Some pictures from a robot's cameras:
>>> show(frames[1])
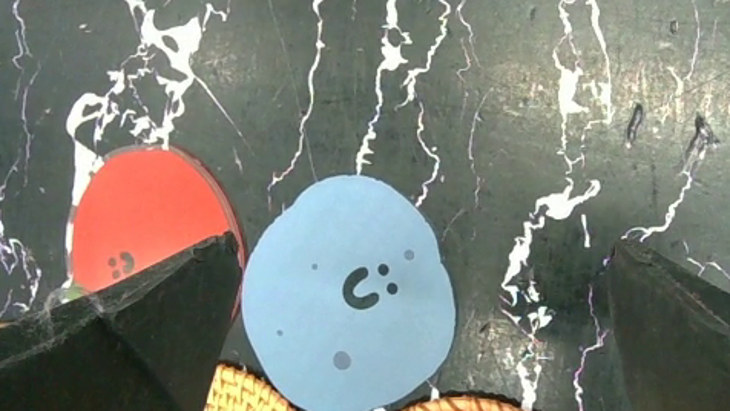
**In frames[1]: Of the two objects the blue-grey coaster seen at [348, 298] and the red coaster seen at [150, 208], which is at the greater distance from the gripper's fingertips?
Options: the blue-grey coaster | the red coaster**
the red coaster

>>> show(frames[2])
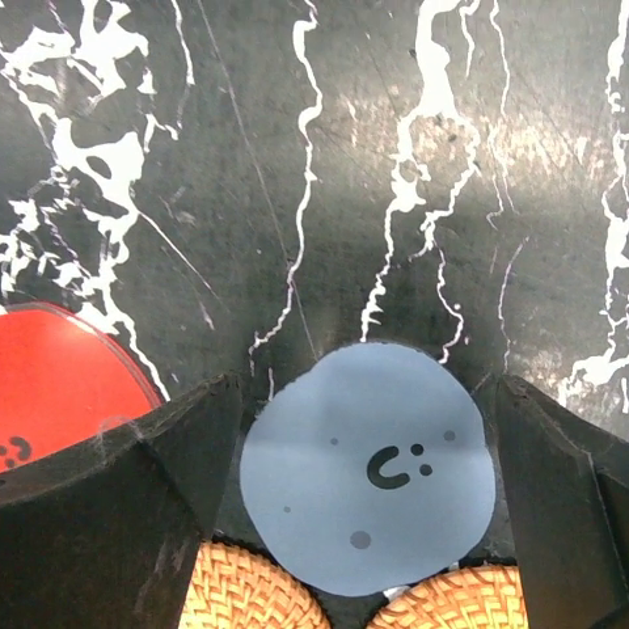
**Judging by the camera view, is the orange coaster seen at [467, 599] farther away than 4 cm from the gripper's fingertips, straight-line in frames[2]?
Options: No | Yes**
Yes

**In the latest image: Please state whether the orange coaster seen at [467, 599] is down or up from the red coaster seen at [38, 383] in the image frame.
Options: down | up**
down

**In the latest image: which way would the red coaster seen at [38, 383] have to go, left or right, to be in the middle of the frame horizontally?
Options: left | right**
right

